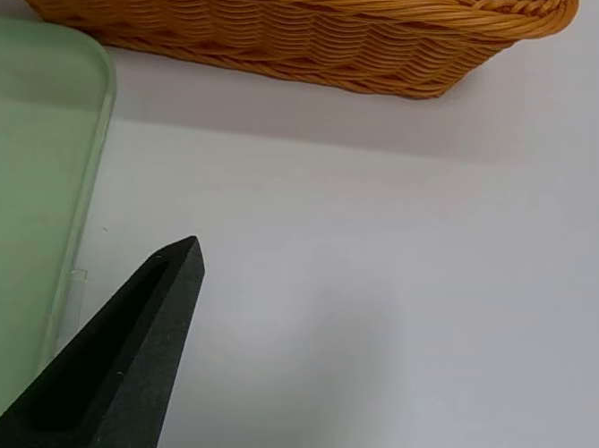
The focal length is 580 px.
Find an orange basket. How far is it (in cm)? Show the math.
Position in the image: (296, 27)
Edges: (69, 26), (567, 26)
Size in the image = 567 − 69 = 498 px
True size ≈ 24.5 cm
Distance from the camera = focal length × true size ÷ size in the image = 580 × 24.5 ÷ 498 = 28.5 cm
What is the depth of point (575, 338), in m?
0.293
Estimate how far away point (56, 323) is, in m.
0.240
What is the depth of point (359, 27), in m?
0.271
